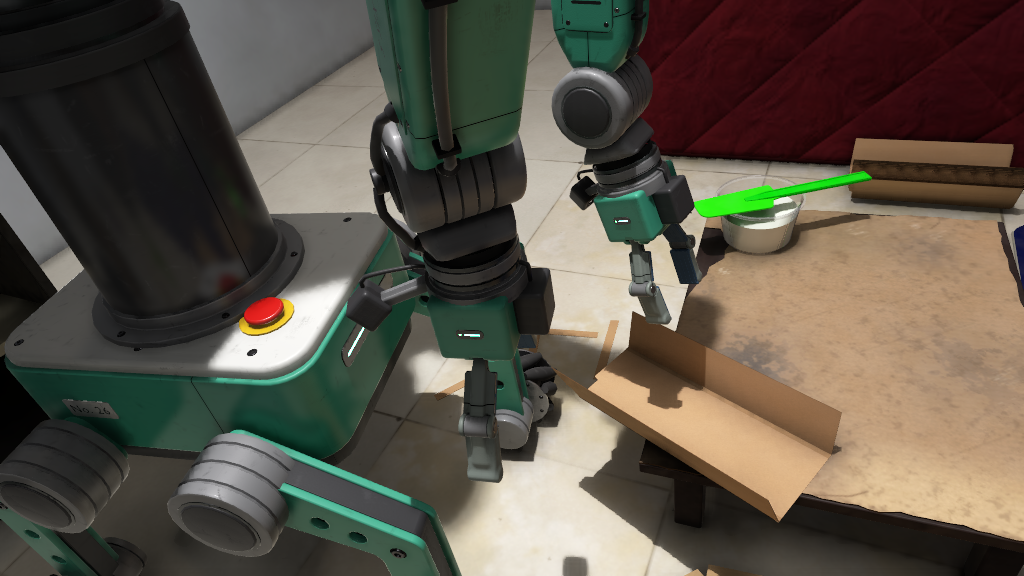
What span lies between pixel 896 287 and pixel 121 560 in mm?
1003

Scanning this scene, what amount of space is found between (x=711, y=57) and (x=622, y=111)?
2.870 feet

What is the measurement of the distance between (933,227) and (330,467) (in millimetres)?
850

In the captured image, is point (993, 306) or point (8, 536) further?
point (8, 536)

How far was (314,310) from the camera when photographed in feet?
1.87

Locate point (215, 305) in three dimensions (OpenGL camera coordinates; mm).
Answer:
(-254, -15, -570)

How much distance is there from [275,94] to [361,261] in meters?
1.73

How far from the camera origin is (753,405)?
2.335 feet

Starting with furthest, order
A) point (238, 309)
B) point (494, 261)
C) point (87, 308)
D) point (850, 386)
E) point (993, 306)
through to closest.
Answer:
point (993, 306) → point (850, 386) → point (87, 308) → point (238, 309) → point (494, 261)

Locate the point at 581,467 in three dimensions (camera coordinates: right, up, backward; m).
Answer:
(0.092, -0.238, -0.880)

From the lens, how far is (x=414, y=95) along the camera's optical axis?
27.4cm

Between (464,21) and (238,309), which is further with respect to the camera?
(238,309)

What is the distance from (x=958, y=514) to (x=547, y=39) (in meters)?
2.00

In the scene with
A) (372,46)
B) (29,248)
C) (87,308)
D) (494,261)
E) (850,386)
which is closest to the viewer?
(494,261)

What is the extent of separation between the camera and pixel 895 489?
0.62 m

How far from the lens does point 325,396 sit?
1.822ft

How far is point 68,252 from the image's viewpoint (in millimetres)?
1587

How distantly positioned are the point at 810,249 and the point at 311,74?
1854 millimetres

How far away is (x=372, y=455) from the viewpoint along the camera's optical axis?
0.95 metres

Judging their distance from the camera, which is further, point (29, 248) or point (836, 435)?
point (29, 248)

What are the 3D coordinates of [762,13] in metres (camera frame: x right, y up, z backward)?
(0.465, 0.509, -1.233)

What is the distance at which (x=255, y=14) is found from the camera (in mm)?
2013

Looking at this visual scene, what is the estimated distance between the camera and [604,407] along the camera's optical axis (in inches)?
28.26
